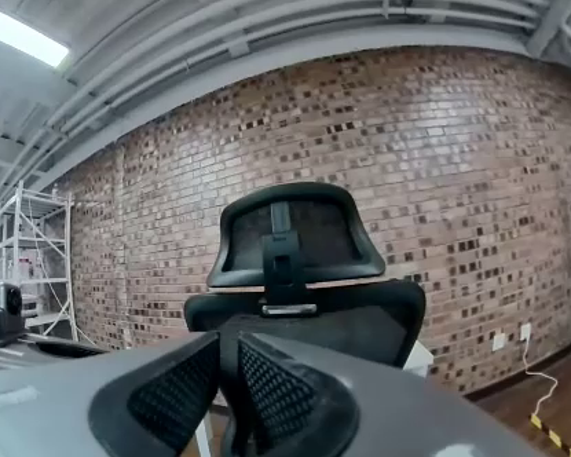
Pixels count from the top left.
Query: Checking: how far is the headrest seen at 295,233 from the spot at 216,216?
1: 2.07m
2: 1.00m
3: 8.88m
4: 4.29m
Result: 2
Query: Figure out whether the spot at 216,216 or the headrest seen at 295,233 is nearer the camera.
1: the spot at 216,216
2: the headrest seen at 295,233
Result: 2
Query: distance camera the spot at 289,277
1: 2.24m
2: 0.33m
3: 0.63m
4: 1.19m
Result: 2
Query: Identify the one closer to the camera: the spot at 255,277 or the spot at 136,187.
1: the spot at 136,187
2: the spot at 255,277
Result: 2
Query: Depth of the spot at 293,72 from the viewer?
1: 1.27m
2: 0.41m
3: 0.72m
4: 0.23m
Result: 1
Query: Of the spot at 135,343 and the spot at 90,146, which lies nearer to the camera?
1: the spot at 135,343
2: the spot at 90,146
Result: 1
Query: So how far is the spot at 135,343 from the spot at 293,72?
1: 1.22m
2: 2.36m
Result: 2
